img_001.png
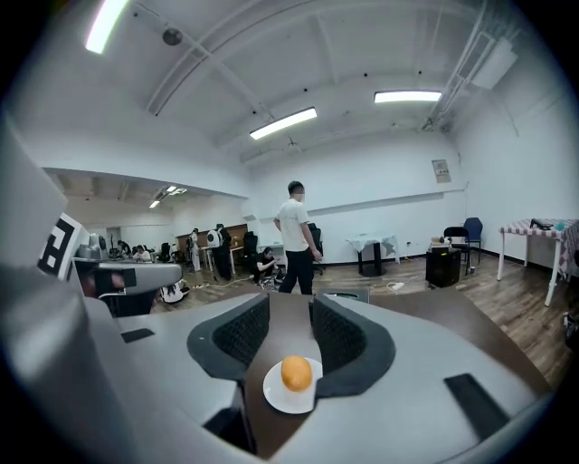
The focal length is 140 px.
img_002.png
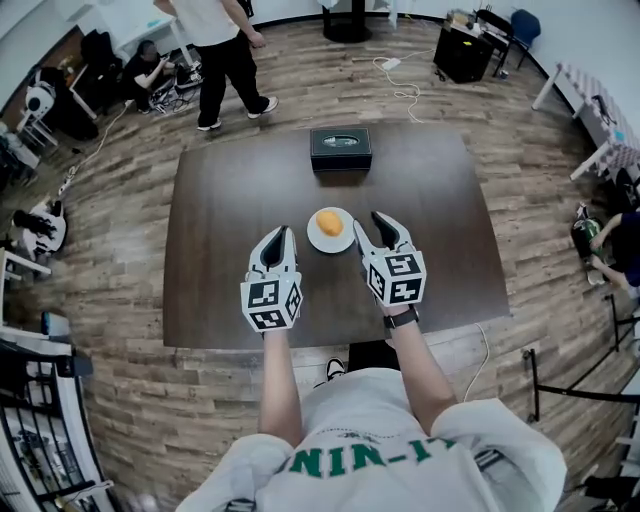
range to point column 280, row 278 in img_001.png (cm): 292
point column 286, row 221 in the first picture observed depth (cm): 166
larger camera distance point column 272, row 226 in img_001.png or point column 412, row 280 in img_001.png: point column 272, row 226 in img_001.png
